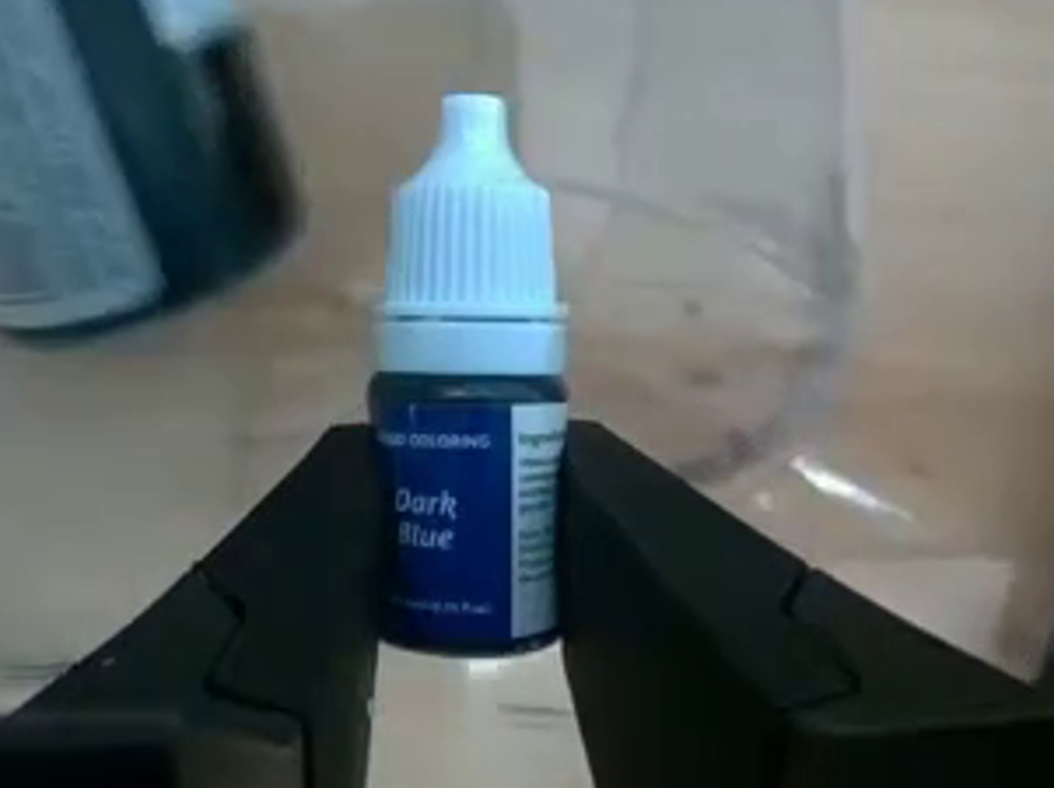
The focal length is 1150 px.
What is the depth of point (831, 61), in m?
0.157
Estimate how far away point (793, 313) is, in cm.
16.8
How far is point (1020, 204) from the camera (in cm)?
17.2
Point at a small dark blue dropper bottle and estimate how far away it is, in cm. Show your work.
Location: (467, 386)
Endpoints: (467, 96), (467, 653)
Apparent size = 653 - 96 = 557 px
True size ~ 4.8 cm
Distance = focal length * true size / apparent size = 1150 * 4.8 / 557 = 9.9 cm
